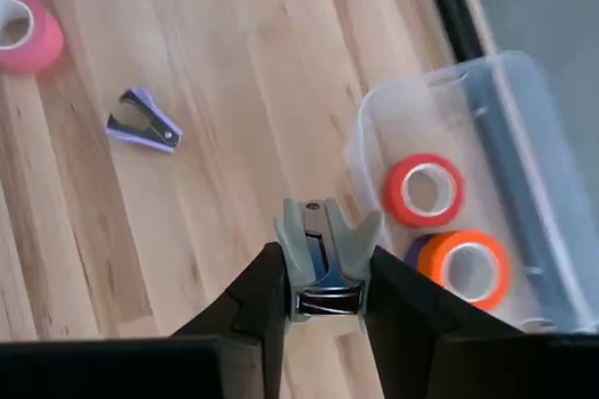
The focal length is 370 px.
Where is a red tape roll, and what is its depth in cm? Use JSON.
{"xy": [427, 164], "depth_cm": 30.1}
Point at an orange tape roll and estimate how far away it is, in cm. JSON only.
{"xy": [463, 262], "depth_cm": 27.7}
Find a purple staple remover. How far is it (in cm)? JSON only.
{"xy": [160, 136], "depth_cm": 30.2}
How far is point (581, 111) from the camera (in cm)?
129.7
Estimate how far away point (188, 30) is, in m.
0.326
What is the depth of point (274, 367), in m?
0.075
